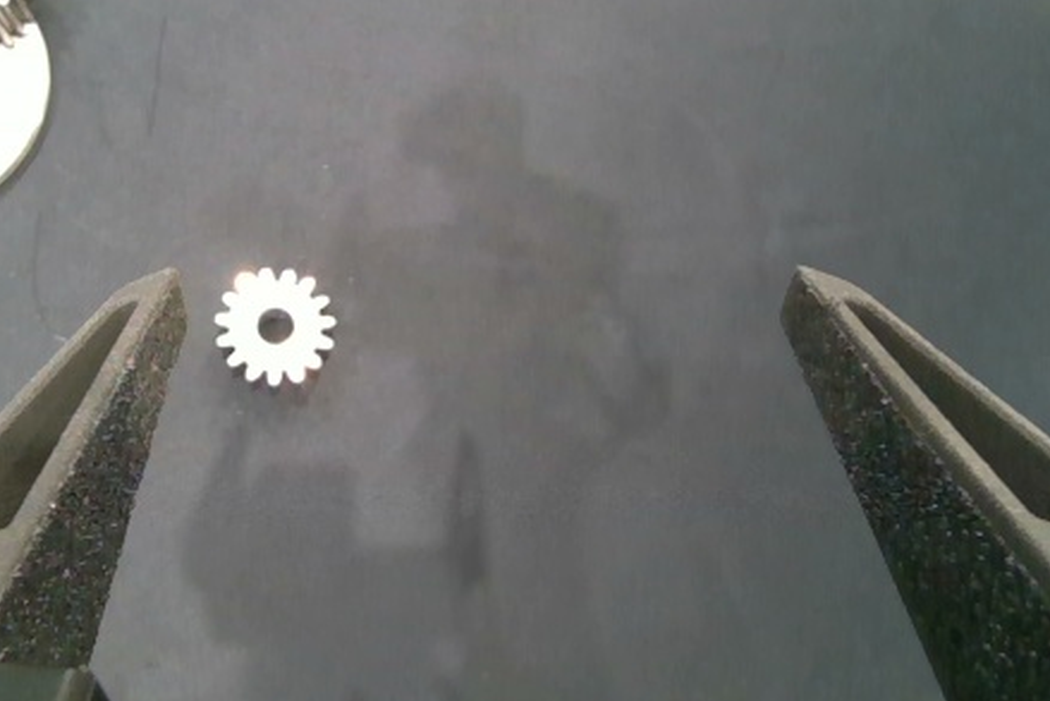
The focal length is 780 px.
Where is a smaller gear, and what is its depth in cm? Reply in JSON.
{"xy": [271, 300], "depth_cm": 32.5}
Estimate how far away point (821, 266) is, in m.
0.396
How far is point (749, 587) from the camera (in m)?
0.366
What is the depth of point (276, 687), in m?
0.330
